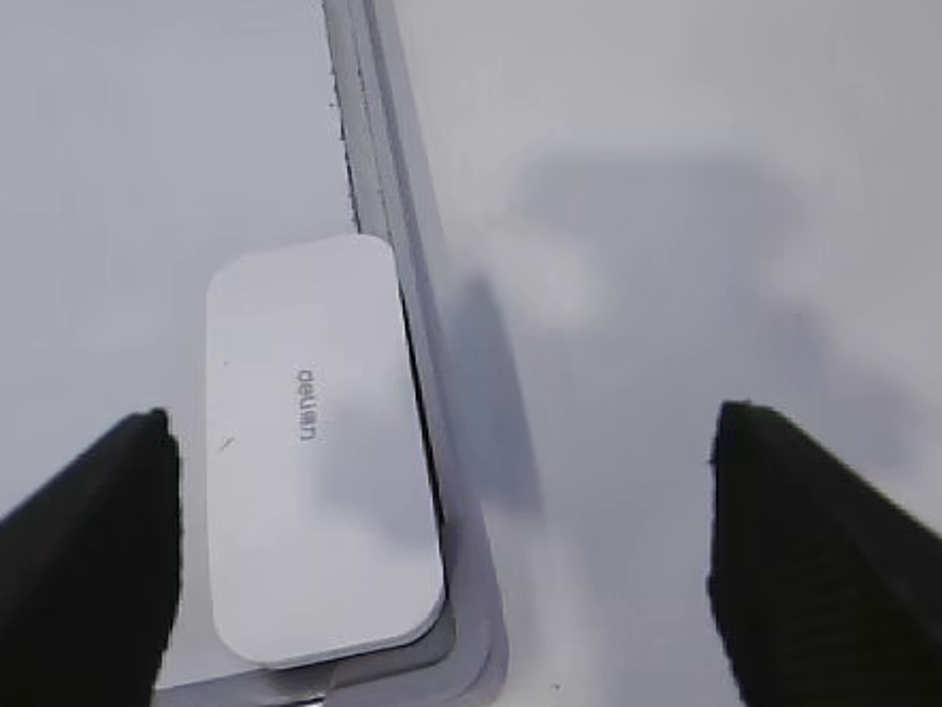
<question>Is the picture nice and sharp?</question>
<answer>No, it is rather soft and low in detail, with smeared-looking textures.</answer>
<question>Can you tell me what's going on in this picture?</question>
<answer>Two dark gripper fingers reach in from the sides over a pale surface, where a white rounded rectangular object rests at the edge of a flat, light-coloured item.</answer>
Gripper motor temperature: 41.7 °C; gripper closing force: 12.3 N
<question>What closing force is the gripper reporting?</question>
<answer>12.3 N</answer>
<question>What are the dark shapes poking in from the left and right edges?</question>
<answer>They look like the two fingers of the gripper.</answer>
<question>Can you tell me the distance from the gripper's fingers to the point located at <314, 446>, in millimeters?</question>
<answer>178 millimetres.</answer>
